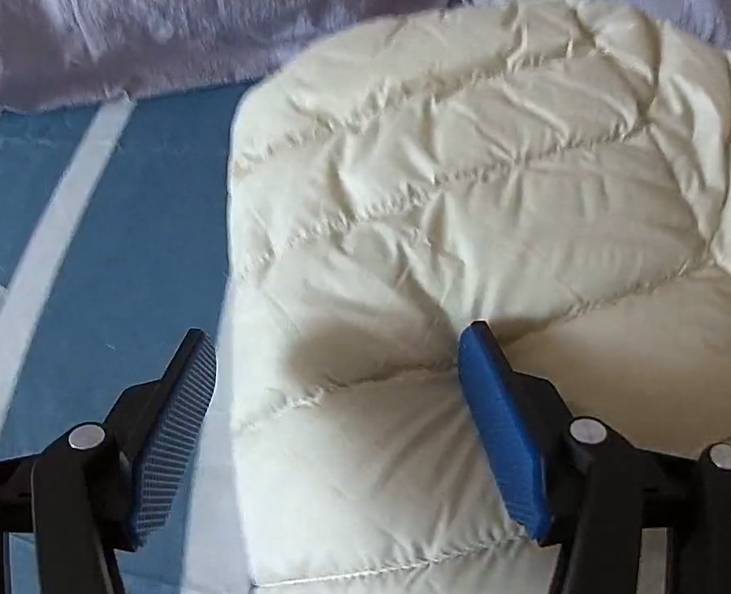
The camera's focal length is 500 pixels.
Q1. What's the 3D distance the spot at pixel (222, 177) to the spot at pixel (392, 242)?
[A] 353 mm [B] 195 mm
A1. [B]

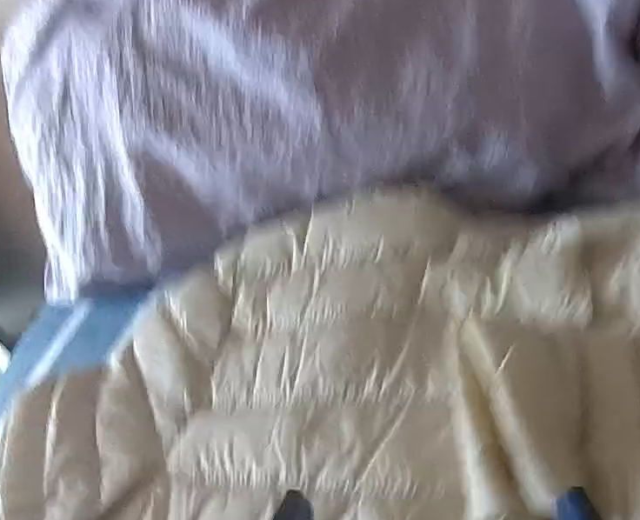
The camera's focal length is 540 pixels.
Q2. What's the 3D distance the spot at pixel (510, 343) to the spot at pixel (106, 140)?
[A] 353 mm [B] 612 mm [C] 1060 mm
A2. [A]

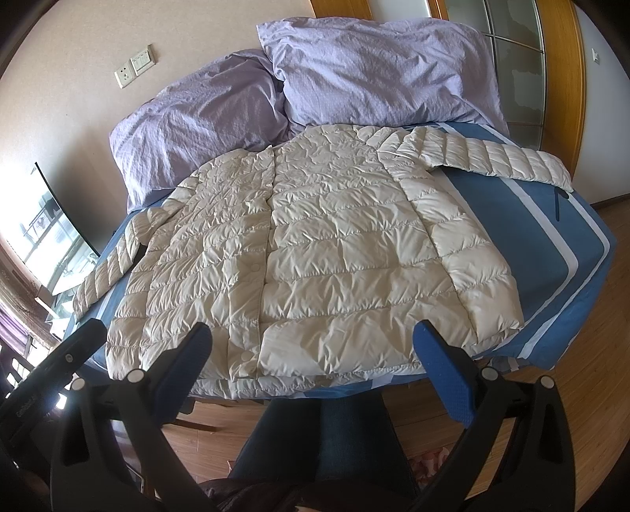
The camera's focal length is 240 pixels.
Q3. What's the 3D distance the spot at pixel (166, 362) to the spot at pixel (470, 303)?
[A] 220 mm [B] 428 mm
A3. [A]

